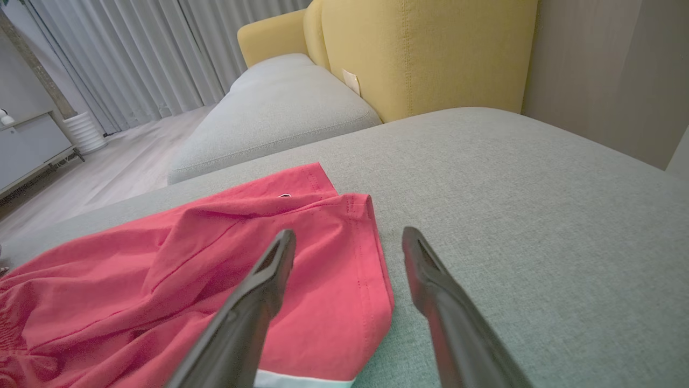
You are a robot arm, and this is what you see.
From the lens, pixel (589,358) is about 5 in away.
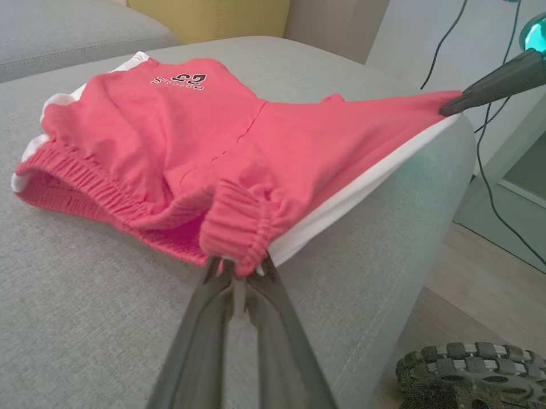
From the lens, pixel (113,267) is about 6 in away.
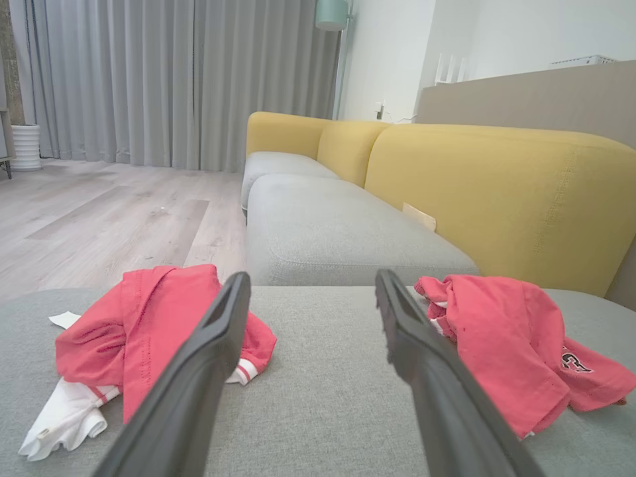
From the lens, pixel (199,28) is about 125 in away.
